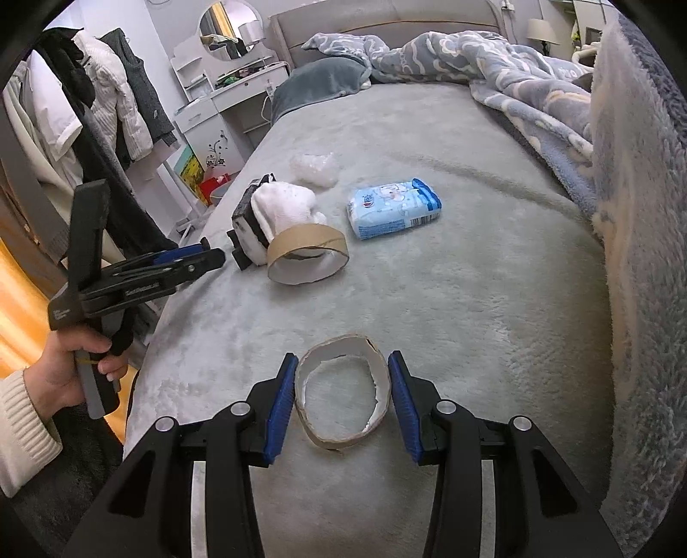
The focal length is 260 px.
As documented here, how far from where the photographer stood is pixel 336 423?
0.121 metres

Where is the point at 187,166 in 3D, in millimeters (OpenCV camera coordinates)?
(-983, -775, 1325)

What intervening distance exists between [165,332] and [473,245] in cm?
27.2

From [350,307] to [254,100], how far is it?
72.81 inches

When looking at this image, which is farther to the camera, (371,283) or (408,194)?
(408,194)

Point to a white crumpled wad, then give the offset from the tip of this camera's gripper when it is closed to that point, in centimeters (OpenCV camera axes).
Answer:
(283, 206), offset (-4.2, -9.3, 4.2)

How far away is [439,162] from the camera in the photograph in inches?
10.06

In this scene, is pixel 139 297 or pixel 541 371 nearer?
pixel 541 371

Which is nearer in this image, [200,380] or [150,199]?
[200,380]

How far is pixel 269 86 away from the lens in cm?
115.8

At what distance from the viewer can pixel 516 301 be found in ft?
0.438

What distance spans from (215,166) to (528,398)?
74.85 inches

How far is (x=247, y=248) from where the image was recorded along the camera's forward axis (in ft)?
0.671

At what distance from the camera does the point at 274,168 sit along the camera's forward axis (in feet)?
1.259

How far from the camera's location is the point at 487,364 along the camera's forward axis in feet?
0.387

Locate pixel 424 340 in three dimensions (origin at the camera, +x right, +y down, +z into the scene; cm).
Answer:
(4.5, 2.8, 13.8)

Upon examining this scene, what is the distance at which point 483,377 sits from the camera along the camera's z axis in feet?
0.376

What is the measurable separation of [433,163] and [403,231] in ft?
0.406

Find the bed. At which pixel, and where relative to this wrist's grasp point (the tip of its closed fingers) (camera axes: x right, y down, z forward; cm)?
[451,265], offset (7.1, -5.2, 3.6)
